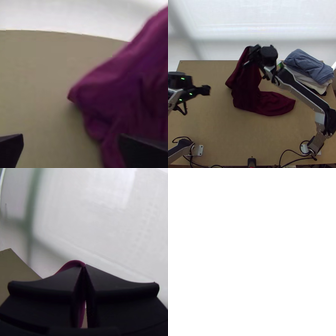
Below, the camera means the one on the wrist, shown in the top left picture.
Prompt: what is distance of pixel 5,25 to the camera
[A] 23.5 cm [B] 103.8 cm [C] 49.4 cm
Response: C

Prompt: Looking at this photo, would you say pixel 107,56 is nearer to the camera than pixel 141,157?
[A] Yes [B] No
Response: B

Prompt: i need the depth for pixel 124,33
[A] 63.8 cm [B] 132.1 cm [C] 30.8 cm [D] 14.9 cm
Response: A

